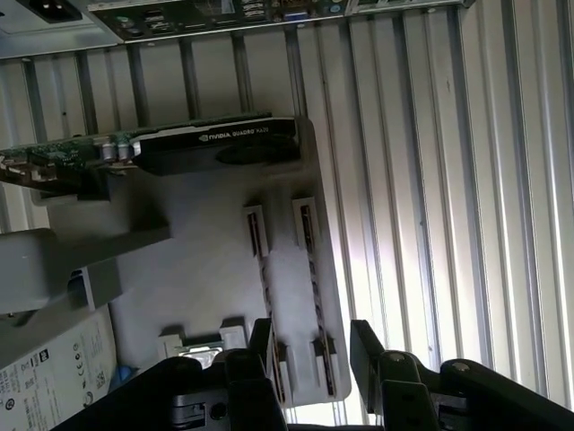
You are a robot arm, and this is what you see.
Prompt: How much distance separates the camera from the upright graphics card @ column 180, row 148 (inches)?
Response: 7.3 in

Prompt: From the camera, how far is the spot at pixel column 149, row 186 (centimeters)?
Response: 25.8 cm

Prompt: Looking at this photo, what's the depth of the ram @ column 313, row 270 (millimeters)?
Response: 261 mm

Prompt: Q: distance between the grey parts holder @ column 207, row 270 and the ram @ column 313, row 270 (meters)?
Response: 0.078 m

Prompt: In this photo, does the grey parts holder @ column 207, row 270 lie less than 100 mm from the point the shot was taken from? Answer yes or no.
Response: No

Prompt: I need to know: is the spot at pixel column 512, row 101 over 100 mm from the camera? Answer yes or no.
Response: Yes

